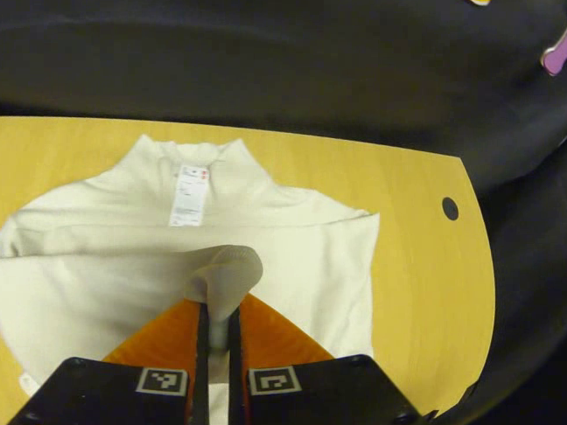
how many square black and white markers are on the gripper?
there are two square markers on the gripper.
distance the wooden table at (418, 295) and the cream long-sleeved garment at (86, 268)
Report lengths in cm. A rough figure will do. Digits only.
41
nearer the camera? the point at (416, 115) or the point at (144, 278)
point at (144, 278)
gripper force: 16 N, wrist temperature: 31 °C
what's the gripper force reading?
16 N
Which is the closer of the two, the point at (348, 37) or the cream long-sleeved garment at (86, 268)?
cream long-sleeved garment at (86, 268)
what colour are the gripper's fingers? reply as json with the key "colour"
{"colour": "orange"}
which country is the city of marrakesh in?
marrakesh is in morocco.
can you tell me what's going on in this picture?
a robot gripper is pinching part of a pale garment that's laid out on a table.
